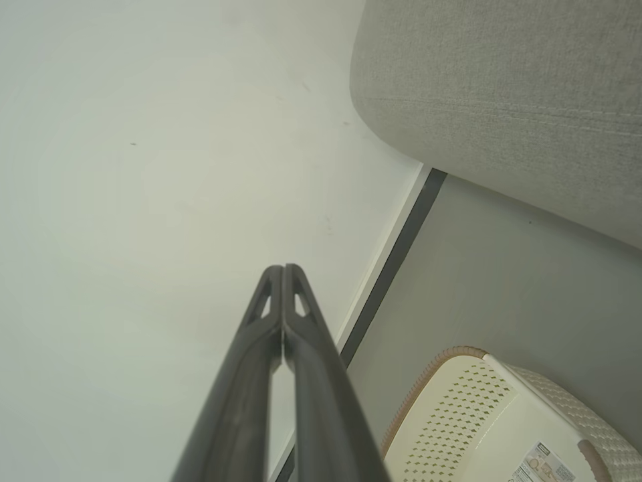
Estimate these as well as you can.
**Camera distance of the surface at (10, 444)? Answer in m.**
0.680 m.

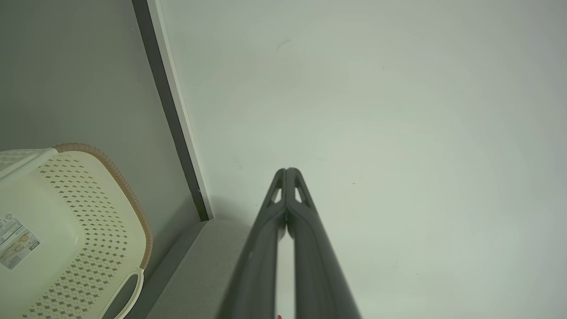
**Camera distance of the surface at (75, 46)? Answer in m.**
0.373 m.

